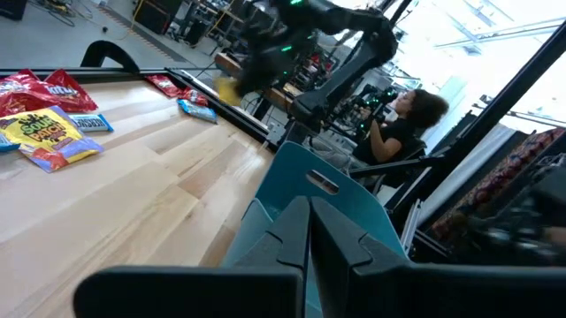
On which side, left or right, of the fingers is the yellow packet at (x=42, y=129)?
Left for the yellow packet at (x=42, y=129).
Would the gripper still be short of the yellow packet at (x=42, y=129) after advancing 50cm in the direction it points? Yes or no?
No.
